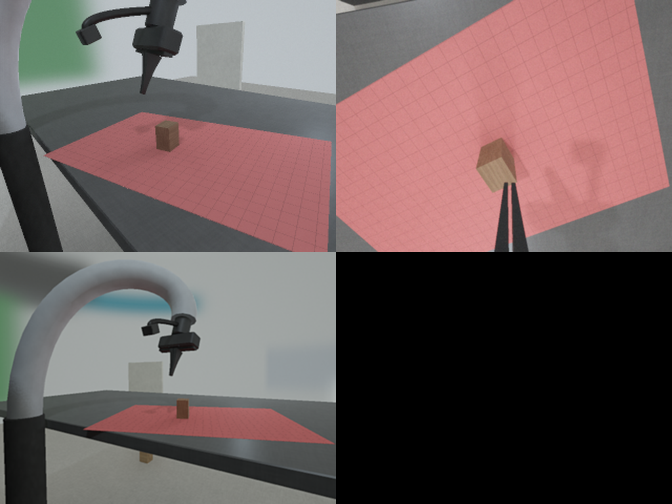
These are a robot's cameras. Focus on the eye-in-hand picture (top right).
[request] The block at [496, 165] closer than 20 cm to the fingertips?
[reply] yes
